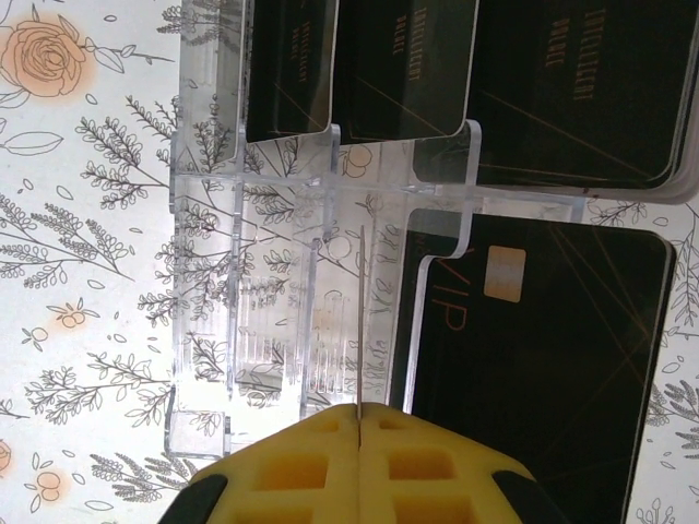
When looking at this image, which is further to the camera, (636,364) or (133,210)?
(133,210)

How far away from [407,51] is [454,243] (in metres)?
0.042

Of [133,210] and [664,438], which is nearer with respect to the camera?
[133,210]

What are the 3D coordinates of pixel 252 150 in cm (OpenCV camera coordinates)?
(-3.8, -4.3, 16.2)

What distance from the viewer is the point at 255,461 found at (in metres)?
0.067

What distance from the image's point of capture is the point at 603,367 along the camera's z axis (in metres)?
0.075

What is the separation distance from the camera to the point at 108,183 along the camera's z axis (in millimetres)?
163

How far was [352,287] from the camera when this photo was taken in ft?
0.582

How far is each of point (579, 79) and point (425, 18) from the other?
33mm

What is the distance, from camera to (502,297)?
8.8cm

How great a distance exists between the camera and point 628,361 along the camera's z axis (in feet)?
0.235

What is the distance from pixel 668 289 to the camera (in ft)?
0.223

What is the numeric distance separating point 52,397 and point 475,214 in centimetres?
18.2

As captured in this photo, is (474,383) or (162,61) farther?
(162,61)

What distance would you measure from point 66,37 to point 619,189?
0.185 m

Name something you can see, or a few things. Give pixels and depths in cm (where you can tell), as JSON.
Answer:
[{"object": "clear plastic rack", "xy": [251, 328]}, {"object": "VIP card", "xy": [536, 361], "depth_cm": 8.3}]

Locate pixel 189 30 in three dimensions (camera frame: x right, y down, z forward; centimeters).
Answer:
(-6.1, -8.6, 15.7)

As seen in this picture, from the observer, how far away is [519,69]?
7.9 centimetres
